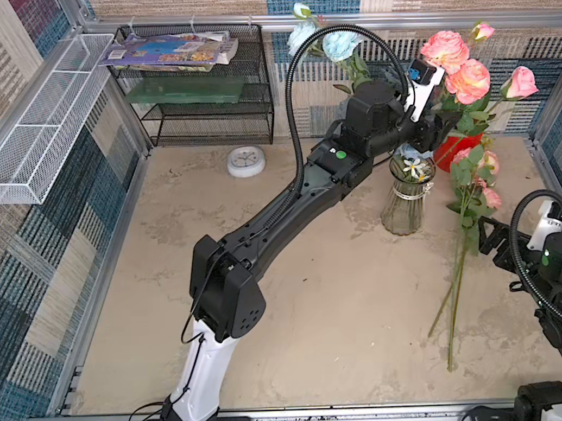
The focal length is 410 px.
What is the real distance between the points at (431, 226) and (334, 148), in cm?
49.8
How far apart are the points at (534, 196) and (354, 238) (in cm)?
49.6
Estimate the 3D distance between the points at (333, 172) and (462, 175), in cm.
53.5
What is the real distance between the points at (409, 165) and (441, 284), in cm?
31.0
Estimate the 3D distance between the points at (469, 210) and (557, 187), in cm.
35.9
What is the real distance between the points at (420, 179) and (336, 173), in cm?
33.8
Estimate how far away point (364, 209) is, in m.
1.072
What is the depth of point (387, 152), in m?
0.666
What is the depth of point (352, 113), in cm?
59.1
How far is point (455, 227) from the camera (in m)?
1.042
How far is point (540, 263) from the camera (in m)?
0.616
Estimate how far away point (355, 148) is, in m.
0.626
